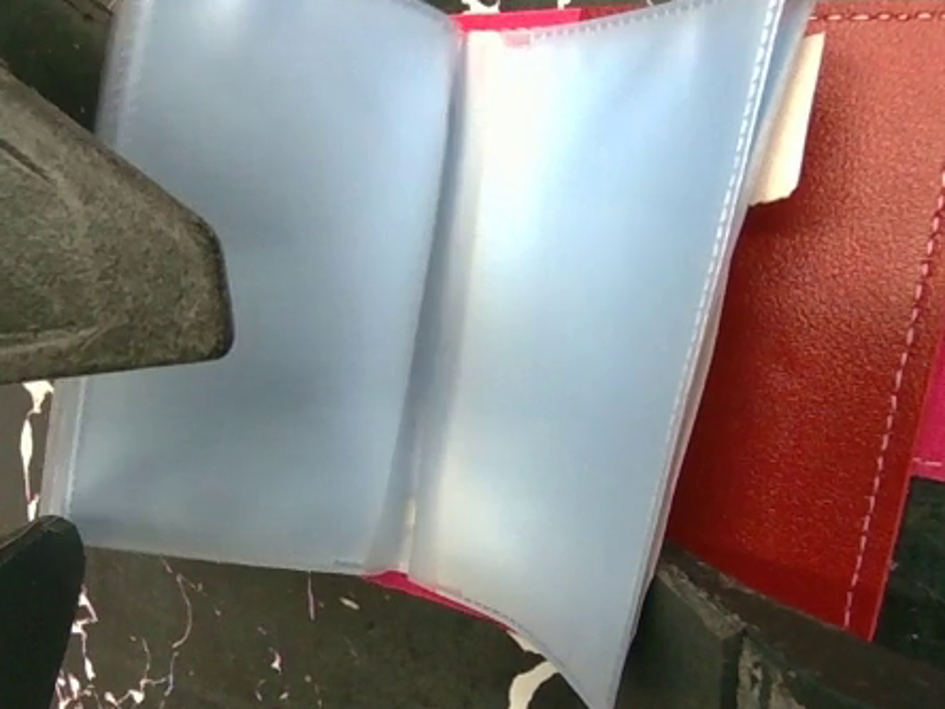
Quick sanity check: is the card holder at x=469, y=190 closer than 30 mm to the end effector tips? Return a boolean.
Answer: false
